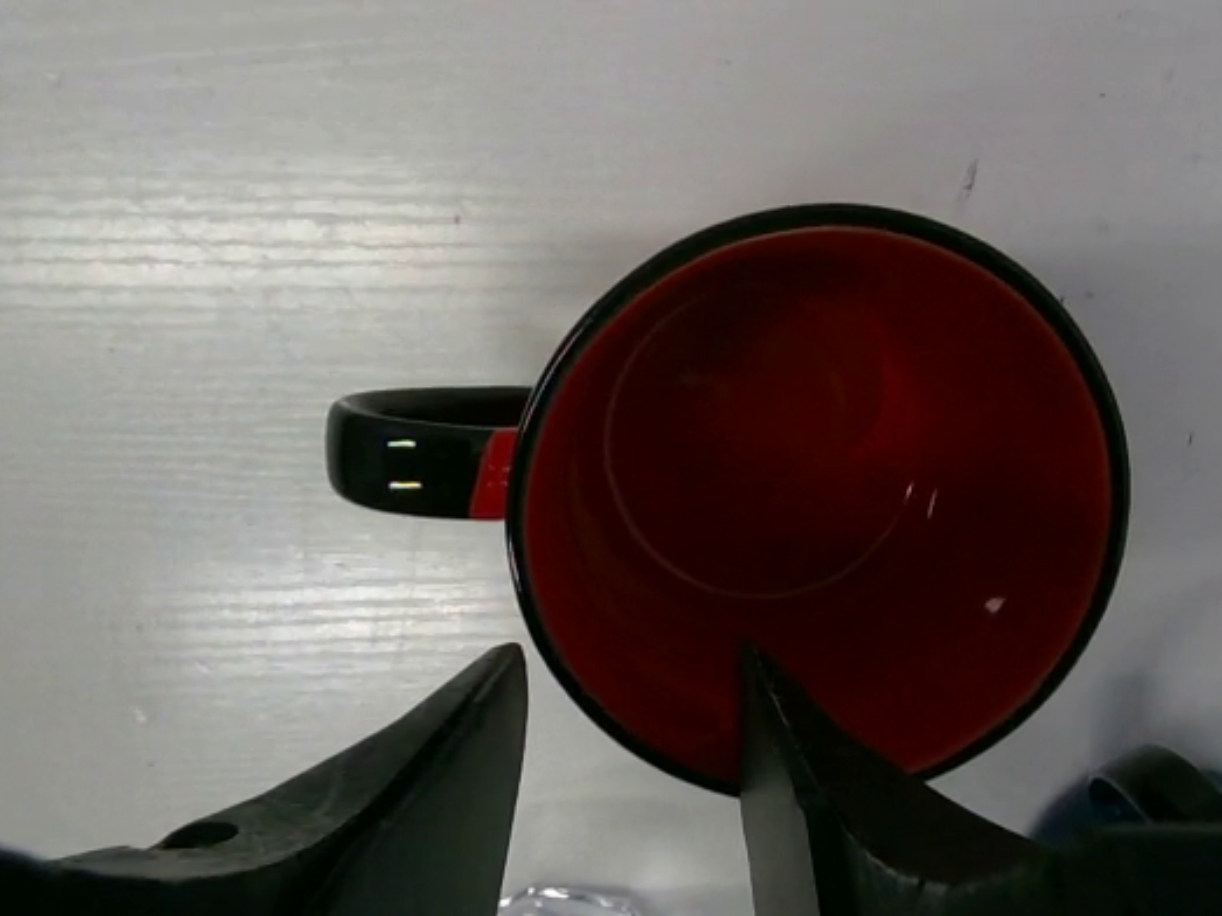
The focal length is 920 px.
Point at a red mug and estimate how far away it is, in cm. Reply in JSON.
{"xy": [823, 442], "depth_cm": 20.9}
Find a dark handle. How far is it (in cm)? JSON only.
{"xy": [424, 454], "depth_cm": 13.5}
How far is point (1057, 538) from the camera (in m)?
0.146
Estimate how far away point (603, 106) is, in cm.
19.1
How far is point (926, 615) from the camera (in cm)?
17.9
